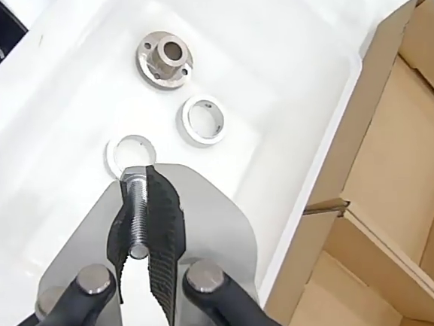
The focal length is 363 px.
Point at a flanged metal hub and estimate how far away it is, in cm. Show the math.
Location: (162, 61)
Edges: (138, 43), (188, 76)
Size in the image = √((188 - 138)² + (76 - 43)²) = 60 px
Real size ≈ 5.4 cm
Distance = focal length × real size / size in the image = 363 × 5.4 / 60 = 32.7 cm
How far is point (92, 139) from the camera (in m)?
0.309
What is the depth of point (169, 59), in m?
0.318
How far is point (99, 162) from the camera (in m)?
0.308
